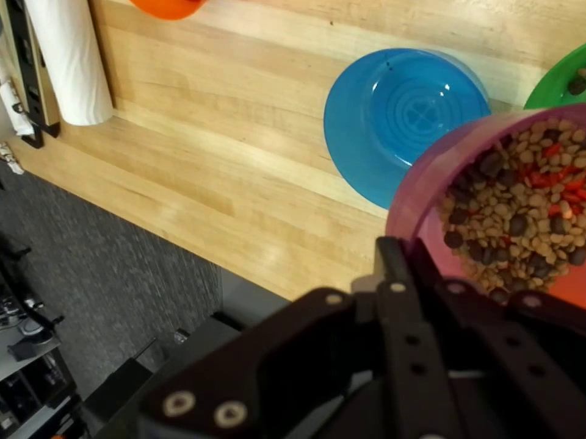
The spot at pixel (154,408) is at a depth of 8 cm.
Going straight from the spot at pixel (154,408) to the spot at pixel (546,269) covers 18 cm.
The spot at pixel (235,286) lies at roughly 247 cm from the camera.
